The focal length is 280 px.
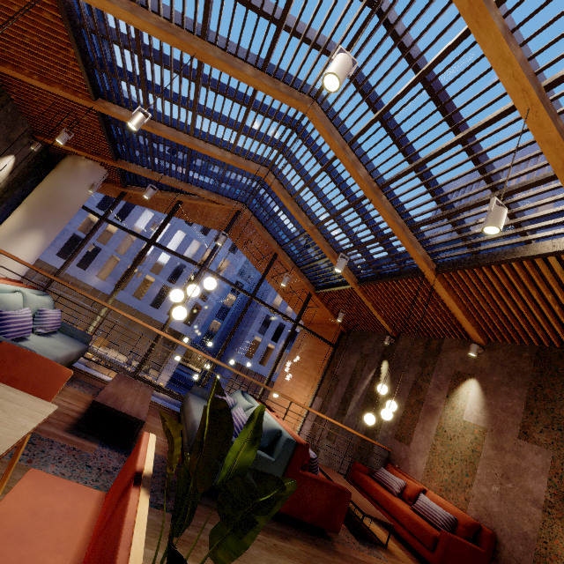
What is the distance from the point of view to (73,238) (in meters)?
34.3

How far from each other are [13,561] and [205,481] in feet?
2.34

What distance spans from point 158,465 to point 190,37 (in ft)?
20.1

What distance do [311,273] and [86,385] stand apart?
7509 millimetres

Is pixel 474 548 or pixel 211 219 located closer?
pixel 474 548

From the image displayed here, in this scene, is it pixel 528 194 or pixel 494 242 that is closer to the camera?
pixel 528 194

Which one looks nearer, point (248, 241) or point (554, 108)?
point (554, 108)

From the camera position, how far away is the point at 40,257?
2756 centimetres

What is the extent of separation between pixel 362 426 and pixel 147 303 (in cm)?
2825

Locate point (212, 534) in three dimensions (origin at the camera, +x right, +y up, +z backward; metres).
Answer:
(-0.31, -1.12, -1.25)

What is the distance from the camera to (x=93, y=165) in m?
9.23

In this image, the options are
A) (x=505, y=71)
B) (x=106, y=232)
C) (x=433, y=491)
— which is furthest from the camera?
(x=106, y=232)

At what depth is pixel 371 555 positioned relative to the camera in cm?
370

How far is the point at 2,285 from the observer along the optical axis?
131 inches

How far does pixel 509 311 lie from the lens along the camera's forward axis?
18.0 feet

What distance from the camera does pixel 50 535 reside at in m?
1.20

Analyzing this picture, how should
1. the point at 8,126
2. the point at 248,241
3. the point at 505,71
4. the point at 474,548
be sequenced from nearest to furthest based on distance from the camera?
the point at 505,71
the point at 474,548
the point at 8,126
the point at 248,241

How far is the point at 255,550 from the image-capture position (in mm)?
2584

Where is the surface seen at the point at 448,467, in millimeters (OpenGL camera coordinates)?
(3320, -3708, -5637)

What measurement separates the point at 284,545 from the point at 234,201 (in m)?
9.31

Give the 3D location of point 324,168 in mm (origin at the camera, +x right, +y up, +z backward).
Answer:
(957, 2535, -6312)

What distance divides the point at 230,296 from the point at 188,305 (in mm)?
31017

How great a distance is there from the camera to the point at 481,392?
586cm
